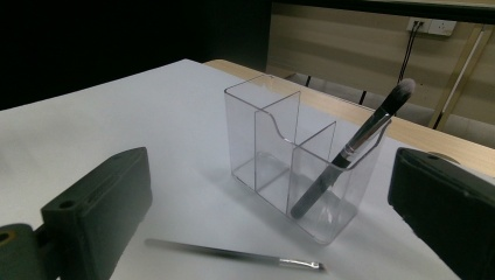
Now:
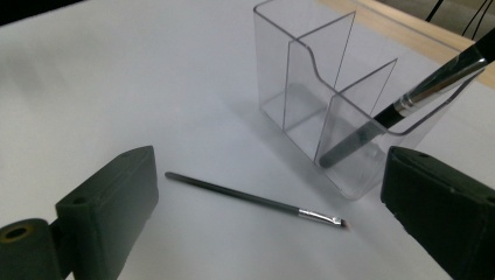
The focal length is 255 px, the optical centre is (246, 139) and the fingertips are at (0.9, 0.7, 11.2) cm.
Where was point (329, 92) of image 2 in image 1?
[291, 146]
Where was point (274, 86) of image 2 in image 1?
[244, 155]
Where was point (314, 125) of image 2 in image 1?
[282, 183]
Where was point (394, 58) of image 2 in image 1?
[333, 121]
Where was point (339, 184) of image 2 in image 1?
[311, 232]
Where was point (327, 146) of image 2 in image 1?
[295, 198]
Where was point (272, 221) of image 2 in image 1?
[255, 274]
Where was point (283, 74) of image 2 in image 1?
[251, 138]
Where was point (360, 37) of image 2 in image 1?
[307, 109]
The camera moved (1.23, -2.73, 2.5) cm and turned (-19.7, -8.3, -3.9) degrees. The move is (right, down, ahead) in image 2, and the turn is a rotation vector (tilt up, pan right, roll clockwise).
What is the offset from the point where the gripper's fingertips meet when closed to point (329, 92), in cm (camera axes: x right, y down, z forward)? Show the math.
In image 1: (291, 146)
Lens distortion: small
With the camera's turn undone = (291, 146) rotated by (19.7, 8.3, 3.9) degrees = (337, 59)
Disparity in y = 59 - 92 = -33 px
Pixels from centre = 59 - 139 = -80 px
Depth = (focal length × move down - pixels from centre × move ahead) / disparity = (255 × (-2.73) - (-80) × 2.5) / (-33) = (-696.15 - (-200)) / (-33) = -496.15 / (-33) = 15.0 cm
Right of the camera = (x - centre x) × depth / focal length = (329 - 246) × 15.0 / 255 = 4.9 cm
Down from the camera = (y - centre y) × depth / focal length = (92 - 139) × 15.0 / 255 = -2.8 cm
From the fingertips = (right, down, depth) - fingertips = (4.9, -2.8, 15.0) - (0.9, 0.7, 11.2) = (4.0, -3.5, 3.8) cm
Between the fingers? no
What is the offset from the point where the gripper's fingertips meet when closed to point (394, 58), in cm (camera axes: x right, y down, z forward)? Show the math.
In image 1: (333, 121)
Lens distortion: small
With the camera's turn undone = (333, 121) rotated by (19.7, 8.3, 3.9) degrees = (392, 31)
Disparity in y = 31 - 58 = -27 px
Pixels from centre = 31 - 139 = -108 px
Depth = (focal length × move down - pixels from centre × move ahead) / disparity = (255 × (-2.73) - (-108) × 2.5) / (-27) = (-696.15 - (-270)) / (-27) = -426.15 / (-27) = 15.8 cm
Right of the camera = (x - centre x) × depth / focal length = (394 - 246) × 15.8 / 255 = 9.2 cm
Down from the camera = (y - centre y) × depth / focal length = (58 - 139) × 15.8 / 255 = -5.0 cm
From the fingertips = (right, down, depth) - fingertips = (9.2, -5.0, 15.8) - (0.9, 0.7, 11.2) = (8.3, -5.7, 4.6) cm
Between the fingers? no
